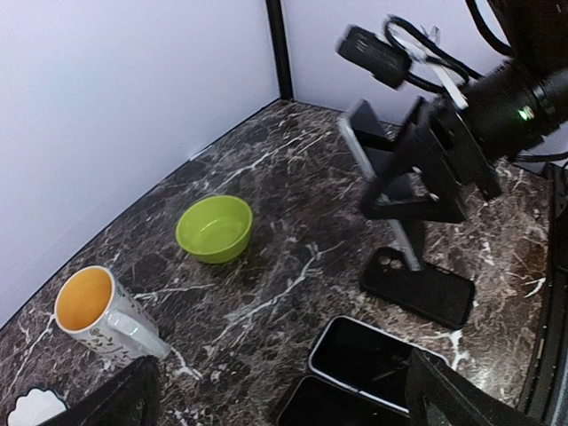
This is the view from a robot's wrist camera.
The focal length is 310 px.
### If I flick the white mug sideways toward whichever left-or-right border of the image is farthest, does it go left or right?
right

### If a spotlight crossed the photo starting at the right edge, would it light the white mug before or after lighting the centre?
after

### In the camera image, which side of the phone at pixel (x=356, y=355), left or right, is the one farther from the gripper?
right

